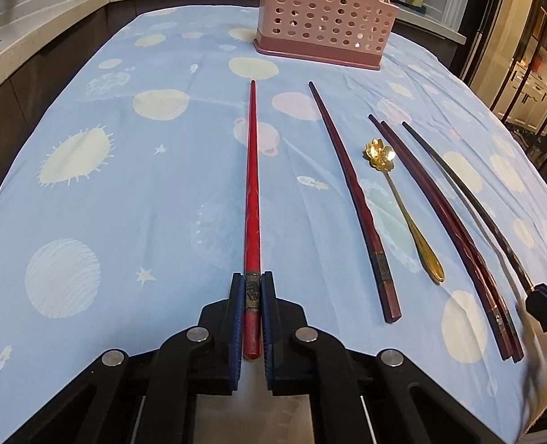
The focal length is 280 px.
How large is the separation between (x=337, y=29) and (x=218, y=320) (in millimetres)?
354

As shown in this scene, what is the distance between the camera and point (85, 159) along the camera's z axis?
0.524 feet

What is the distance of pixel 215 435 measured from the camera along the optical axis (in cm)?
8.8

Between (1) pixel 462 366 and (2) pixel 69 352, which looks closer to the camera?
(2) pixel 69 352

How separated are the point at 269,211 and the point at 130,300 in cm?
9.0

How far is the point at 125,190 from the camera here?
15.1 cm

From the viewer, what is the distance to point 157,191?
0.155 metres

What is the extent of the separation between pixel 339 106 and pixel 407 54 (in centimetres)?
38.7

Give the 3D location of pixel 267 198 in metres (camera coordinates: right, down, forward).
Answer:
(-0.004, -0.014, 0.164)

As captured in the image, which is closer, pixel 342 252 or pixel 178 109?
pixel 342 252

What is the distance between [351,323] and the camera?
4.99 inches

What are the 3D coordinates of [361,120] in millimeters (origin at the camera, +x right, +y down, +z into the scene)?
(83, -92, 235)

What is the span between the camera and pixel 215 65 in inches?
10.34

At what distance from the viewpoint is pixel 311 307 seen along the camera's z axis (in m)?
0.129

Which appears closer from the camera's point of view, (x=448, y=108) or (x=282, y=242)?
(x=282, y=242)

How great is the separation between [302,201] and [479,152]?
25.6 centimetres

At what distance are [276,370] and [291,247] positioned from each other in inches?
3.43

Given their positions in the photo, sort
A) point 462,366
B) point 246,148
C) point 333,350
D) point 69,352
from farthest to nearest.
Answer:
point 246,148 > point 462,366 > point 69,352 > point 333,350

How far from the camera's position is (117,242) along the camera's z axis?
13.1cm

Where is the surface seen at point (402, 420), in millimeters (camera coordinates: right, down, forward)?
(28, 43, 43)

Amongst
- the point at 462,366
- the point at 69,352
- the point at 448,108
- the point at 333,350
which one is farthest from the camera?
the point at 448,108

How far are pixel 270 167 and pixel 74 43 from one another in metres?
0.589

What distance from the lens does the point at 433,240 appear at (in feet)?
0.546
